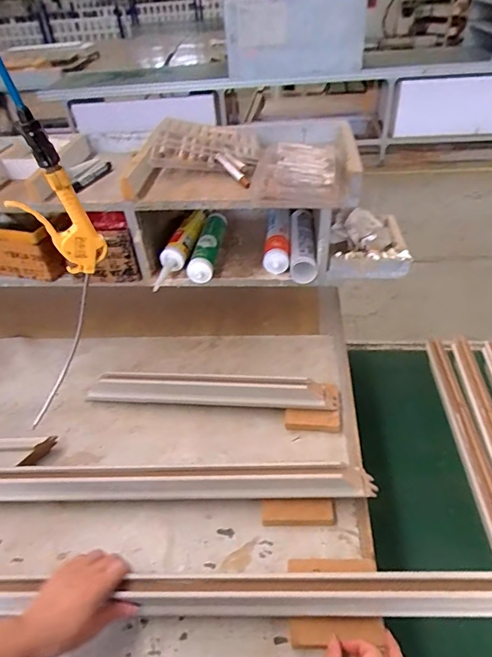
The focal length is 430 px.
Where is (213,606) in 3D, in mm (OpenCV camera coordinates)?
(-38, 327, 511)

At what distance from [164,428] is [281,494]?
0.815 ft

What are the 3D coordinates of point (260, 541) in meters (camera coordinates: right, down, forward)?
(0.020, 0.296, 0.603)

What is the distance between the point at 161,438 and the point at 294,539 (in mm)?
277

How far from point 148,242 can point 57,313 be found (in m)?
0.34

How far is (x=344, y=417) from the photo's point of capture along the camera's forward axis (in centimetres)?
74.5

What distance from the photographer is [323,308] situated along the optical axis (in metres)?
1.00

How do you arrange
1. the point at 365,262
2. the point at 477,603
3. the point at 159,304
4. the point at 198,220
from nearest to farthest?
the point at 477,603
the point at 365,262
the point at 198,220
the point at 159,304

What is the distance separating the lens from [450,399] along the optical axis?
97.0 centimetres

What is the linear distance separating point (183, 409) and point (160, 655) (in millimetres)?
361

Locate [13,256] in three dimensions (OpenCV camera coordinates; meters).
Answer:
(-0.461, -0.143, 0.861)

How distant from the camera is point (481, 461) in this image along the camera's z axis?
876mm

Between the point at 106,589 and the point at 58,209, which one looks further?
the point at 58,209

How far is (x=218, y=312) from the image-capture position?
3.669 ft

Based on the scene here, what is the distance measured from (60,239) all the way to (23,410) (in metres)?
0.43

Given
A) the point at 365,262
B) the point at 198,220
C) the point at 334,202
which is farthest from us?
the point at 198,220

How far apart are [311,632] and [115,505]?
32.1 cm

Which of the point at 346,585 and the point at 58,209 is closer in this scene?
the point at 346,585

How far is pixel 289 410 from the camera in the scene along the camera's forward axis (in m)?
0.74

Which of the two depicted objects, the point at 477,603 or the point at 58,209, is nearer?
the point at 477,603

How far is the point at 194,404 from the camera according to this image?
30.55 inches

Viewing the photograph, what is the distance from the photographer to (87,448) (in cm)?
74.7

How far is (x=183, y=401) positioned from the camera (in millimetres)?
779
